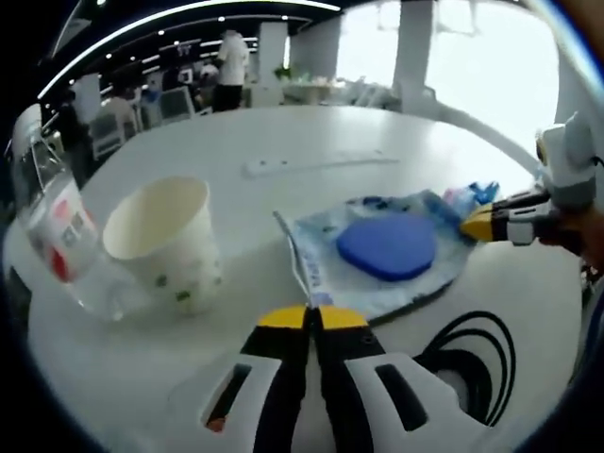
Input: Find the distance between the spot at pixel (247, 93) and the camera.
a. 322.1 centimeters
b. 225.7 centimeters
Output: b
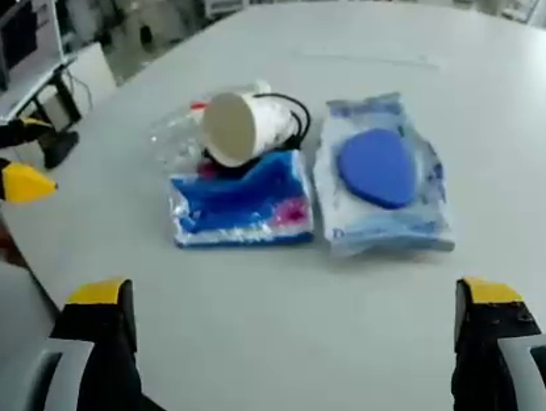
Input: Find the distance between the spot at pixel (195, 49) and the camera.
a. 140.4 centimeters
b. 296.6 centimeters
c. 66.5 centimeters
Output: c
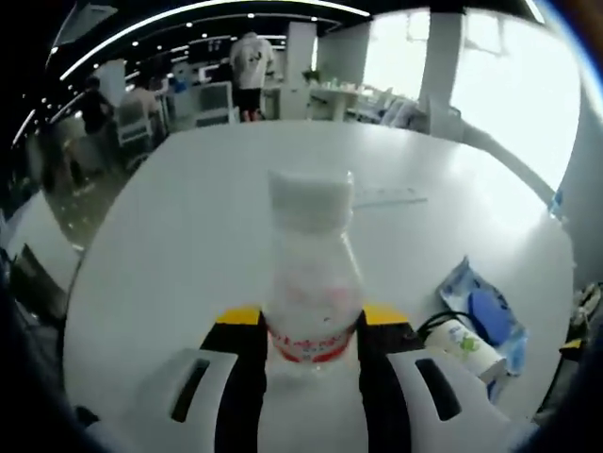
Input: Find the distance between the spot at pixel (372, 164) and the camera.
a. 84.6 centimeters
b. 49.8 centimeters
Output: b
